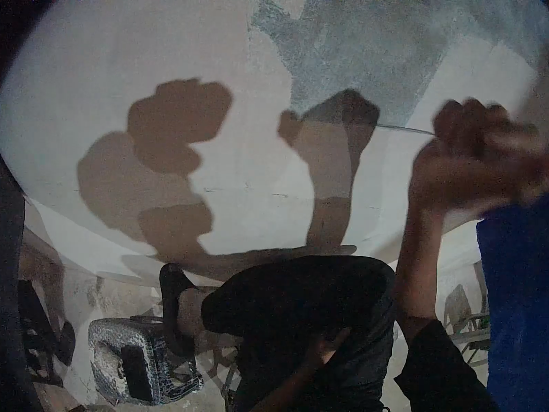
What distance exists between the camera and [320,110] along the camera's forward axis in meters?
0.18

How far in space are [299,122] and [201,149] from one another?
10.9 centimetres

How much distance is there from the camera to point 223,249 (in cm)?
43.7

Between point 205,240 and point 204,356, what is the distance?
0.73 m

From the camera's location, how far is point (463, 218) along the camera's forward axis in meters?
0.39

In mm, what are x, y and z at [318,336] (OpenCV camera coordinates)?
(88, 282, 385)

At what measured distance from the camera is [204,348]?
0.78 metres

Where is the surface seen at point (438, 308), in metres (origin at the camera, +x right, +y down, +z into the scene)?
(1.118, 0.715, 1.003)

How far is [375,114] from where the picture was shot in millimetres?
181

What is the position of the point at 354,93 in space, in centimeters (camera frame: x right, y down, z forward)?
(7.0, -10.4, 16.3)

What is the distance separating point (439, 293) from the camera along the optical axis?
1056 mm

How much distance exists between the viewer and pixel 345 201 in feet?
1.03

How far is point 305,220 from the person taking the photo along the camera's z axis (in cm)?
35.6

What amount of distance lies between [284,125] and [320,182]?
0.340 feet

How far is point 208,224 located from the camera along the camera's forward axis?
1.179 feet

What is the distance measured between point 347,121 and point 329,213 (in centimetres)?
18.2
